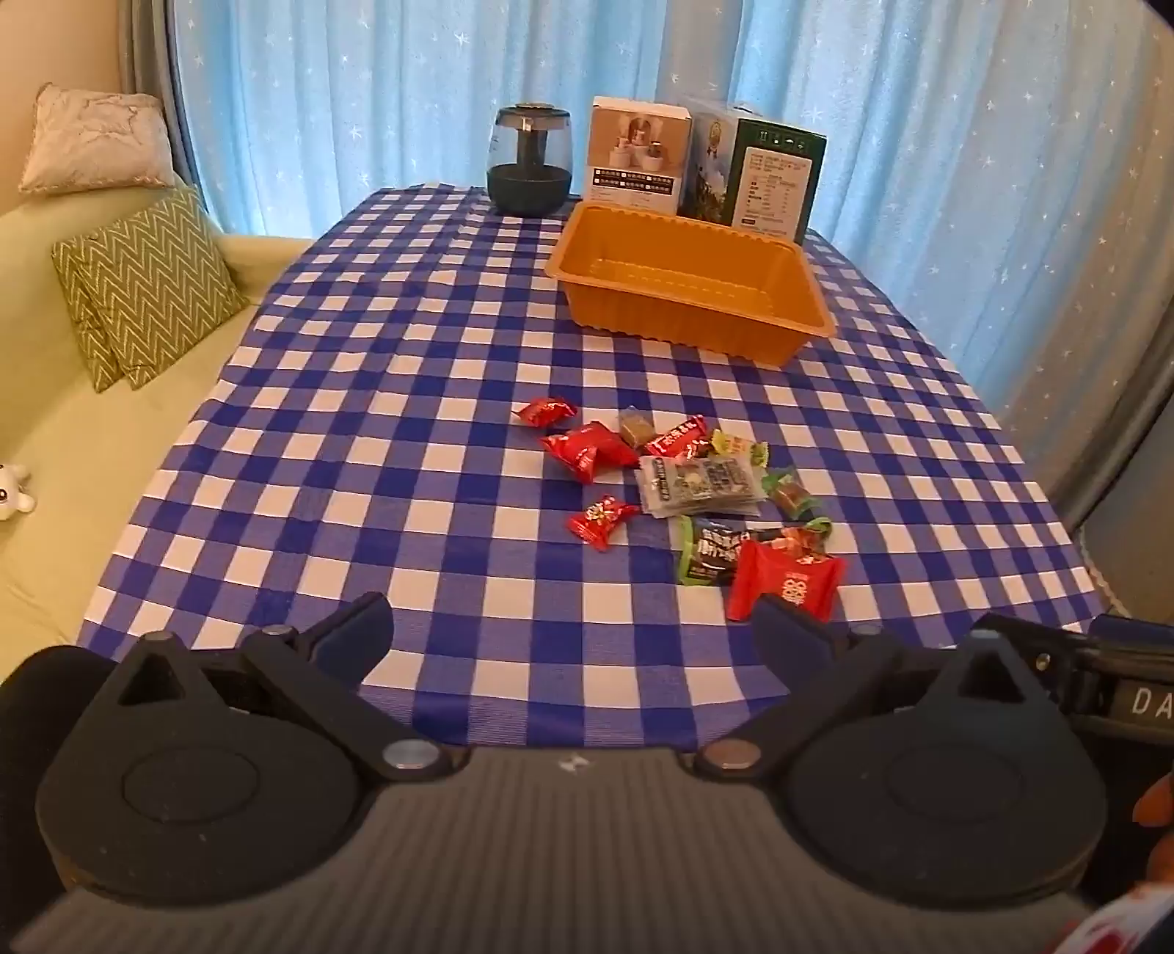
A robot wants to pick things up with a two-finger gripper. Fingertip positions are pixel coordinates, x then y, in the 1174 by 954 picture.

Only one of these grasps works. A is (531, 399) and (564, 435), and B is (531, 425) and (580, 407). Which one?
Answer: A

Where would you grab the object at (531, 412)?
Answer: [[511, 437], [578, 404]]

